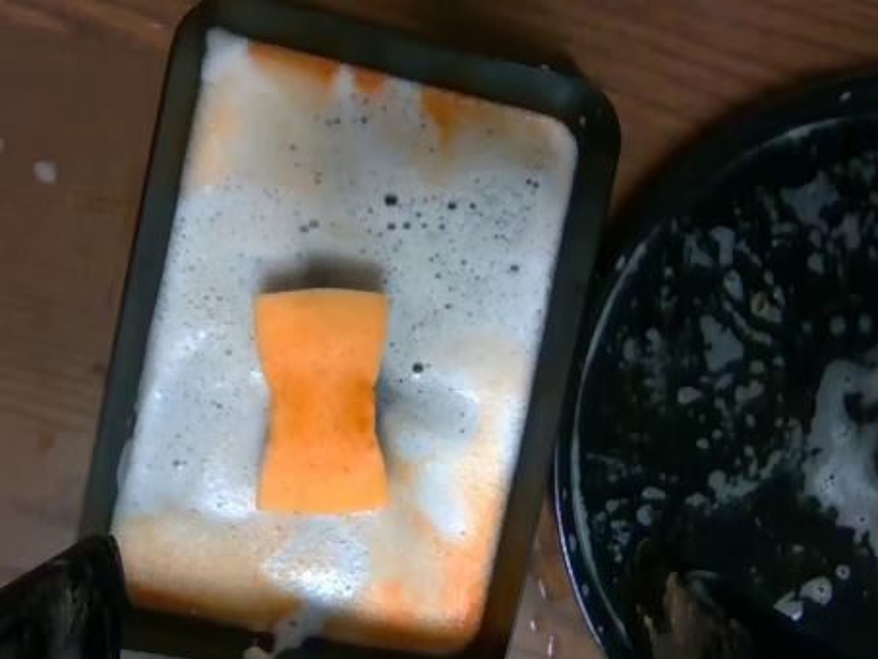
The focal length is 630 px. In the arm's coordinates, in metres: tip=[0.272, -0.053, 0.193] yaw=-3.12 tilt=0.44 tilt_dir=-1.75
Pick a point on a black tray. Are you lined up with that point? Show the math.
Black tray: at (776, 387)
Where the gripper would land: (334, 417)
Offset right in the image: about 0.217 m
Offset up in the image: about 0.010 m
Image right, in the arm's axes = (cos(yaw), sin(yaw)) = (cos(-3.12), sin(-3.12)) = (-1.000, -0.022)
Image up, in the arm's axes = (-sin(yaw), cos(yaw)) = (0.022, -1.000)
Move = offset right * image right + offset up * image up = 0.217 * (-1.000, -0.022) + 0.010 * (0.022, -1.000) = (-0.217, -0.015) m
Goal = tip + move = (0.272, -0.053) + (-0.217, -0.015) = (0.055, -0.068) m
Length of the move = sqrt((-0.217)^2 + (-0.015)^2) = 0.218 m
Lined up (within 0.02 m)? 0.218 >= 0.02, so no
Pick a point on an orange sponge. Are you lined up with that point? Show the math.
Orange sponge: at (323, 402)
Where the gripper would land: (334, 417)
Offset right in the image: about -0.005 m
Offset up in the image: about 0.006 m
Image right, in the arm's axes = (cos(yaw), sin(yaw)) = (cos(-3.12), sin(-3.12)) = (-1.000, -0.022)
Image up, in the arm's axes = (-sin(yaw), cos(yaw)) = (0.022, -1.000)
Move = offset right * image right + offset up * image up = -0.005 * (-1.000, -0.022) + 0.006 * (0.022, -1.000) = (0.005, -0.006) m
Goal = tip + move = (0.272, -0.053) + (0.005, -0.006) = (0.277, -0.059) m
Length of the move = sqrt(0.005^2 + (-0.006)^2) = 0.008 m
Lined up (within 0.02 m)? 0.008 < 0.02, so yes
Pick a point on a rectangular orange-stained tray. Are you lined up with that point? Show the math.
Rectangular orange-stained tray: at (581, 290)
Where the gripper would land: (334, 417)
Offset right in the image: about 0.114 m
Offset up in the image: about 0.056 m
Image right, in the arm's axes = (cos(yaw), sin(yaw)) = (cos(-3.12), sin(-3.12)) = (-1.000, -0.022)
Image up, in the arm's axes = (-sin(yaw), cos(yaw)) = (0.022, -1.000)
Move = offset right * image right + offset up * image up = 0.114 * (-1.000, -0.022) + 0.056 * (0.022, -1.000) = (-0.113, -0.059) m
Goal = tip + move = (0.272, -0.053) + (-0.113, -0.059) = (0.159, -0.112) m
Length of the move = sqrt((-0.113)^2 + (-0.059)^2) = 0.127 m
Lined up (within 0.02 m)? 0.127 >= 0.02, so no
